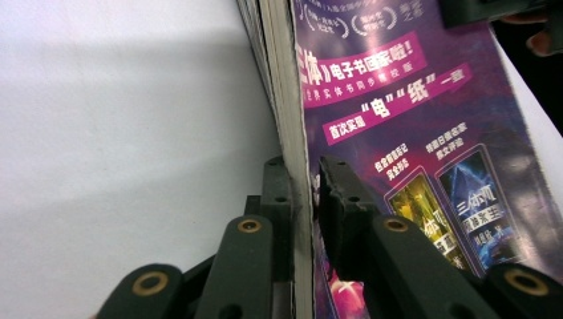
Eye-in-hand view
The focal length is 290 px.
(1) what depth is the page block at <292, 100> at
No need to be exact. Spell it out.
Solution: three inches
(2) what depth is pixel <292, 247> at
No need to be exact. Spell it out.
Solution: three inches
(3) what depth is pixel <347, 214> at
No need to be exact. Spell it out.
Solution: three inches
